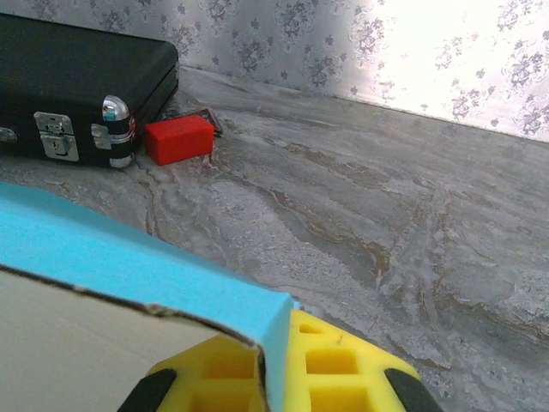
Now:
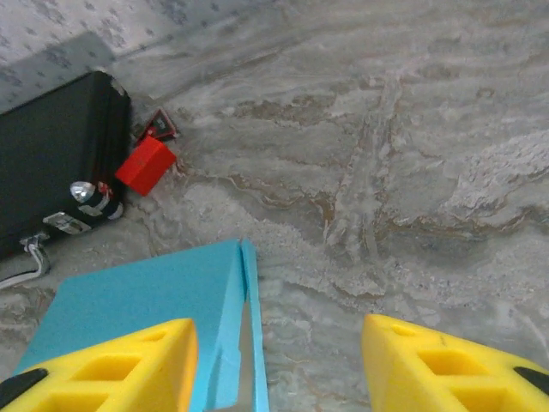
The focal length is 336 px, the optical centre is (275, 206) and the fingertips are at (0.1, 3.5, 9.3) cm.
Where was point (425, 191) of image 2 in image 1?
[483, 283]
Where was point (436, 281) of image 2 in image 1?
[509, 373]
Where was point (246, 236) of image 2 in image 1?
[282, 249]
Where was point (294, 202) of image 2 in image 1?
[344, 240]
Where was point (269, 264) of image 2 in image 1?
[307, 287]
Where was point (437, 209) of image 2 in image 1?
[497, 302]
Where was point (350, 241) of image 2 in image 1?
[407, 298]
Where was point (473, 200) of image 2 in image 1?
[533, 308]
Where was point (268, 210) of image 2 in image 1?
[312, 235]
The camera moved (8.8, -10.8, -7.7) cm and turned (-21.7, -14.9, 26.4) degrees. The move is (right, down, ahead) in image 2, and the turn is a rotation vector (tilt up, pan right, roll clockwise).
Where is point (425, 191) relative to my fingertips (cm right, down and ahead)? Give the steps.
Same point in image 1: (483, 283)
Lens distortion: small
Without the rotation = (483, 283) rotated by (21.7, 14.9, -26.4) degrees = (628, 5)
Shift in x = 628 - 425 = 203 px
Pixels from centre = 628 - 275 = 353 px
Depth = (focal length · move right - pixels from centre · move ahead) / shift = (336 · 8.8 - 353 · (-7.7)) / 203 = (2956.8 - (-2718.1)) / 203 = 5674.9 / 203 = 28.0 cm
Right of the camera = (x - centre x) · depth / focal length = (425 - 275) · 28.0 / 336 = 12.5 cm
Down from the camera = (y - centre y) · depth / focal length = (191 - 206) · 28.0 / 336 = -1.2 cm
Offset = (right, down, depth) - fingertips = (12.5, -1.2, 28.0) - (0.1, 3.5, 9.3) = (12.4, -4.7, 18.7) cm
Is that point where the fingertips would close? no
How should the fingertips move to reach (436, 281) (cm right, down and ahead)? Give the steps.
Same point in image 1: (509, 373)
Lens distortion: small
Without the rotation = (509, 373) rotated by (21.7, 14.9, -26.4) degrees = (685, 97)
Shift in x = 685 - 436 = 249 px
Pixels from centre = 685 - 275 = 410 px
Depth = (focal length · move right - pixels from centre · move ahead) / shift = (336 · 8.8 - 410 · (-7.7)) / 249 = (2956.8 - (-3157)) / 249 = 6113.8 / 249 = 24.6 cm
Right of the camera = (x - centre x) · depth / focal length = (436 - 275) · 24.6 / 336 = 11.8 cm
Down from the camera = (y - centre y) · depth / focal length = (281 - 206) · 24.6 / 336 = 5.5 cm
Offset = (right, down, depth) - fingertips = (11.8, 5.5, 24.6) - (0.1, 3.5, 9.3) = (11.7, 2.0, 15.3) cm
Is that point where the fingertips would close? no
